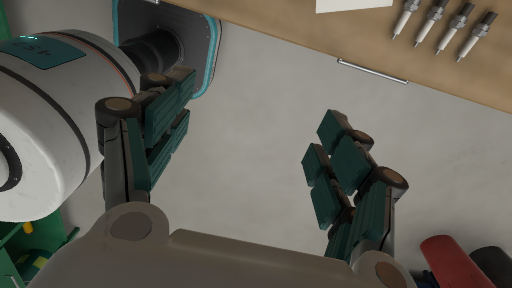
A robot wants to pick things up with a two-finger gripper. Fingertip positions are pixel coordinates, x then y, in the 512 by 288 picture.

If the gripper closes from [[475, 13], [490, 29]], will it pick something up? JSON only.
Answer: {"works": true}

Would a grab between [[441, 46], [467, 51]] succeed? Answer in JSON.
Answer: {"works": false, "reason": "blocked"}

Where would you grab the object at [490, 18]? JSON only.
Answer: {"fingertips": [[461, 32], [480, 40]]}

